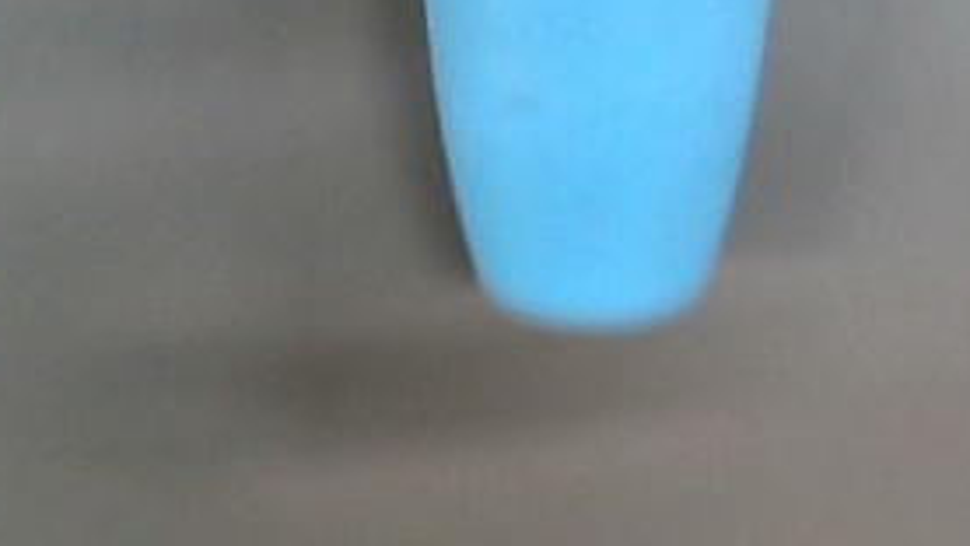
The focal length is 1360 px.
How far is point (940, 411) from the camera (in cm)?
33.9
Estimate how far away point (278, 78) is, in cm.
31.3
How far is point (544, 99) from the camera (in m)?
0.259
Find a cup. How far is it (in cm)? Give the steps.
Pixel: (600, 68)
Edge pixels: (432, 64), (761, 64)
Size in pixels = 761 - 432 = 329 px
Physical size ≈ 6.7 cm
Depth = focal length * physical size / size in pixels = 1360 * 6.7 / 329 = 27.7 cm
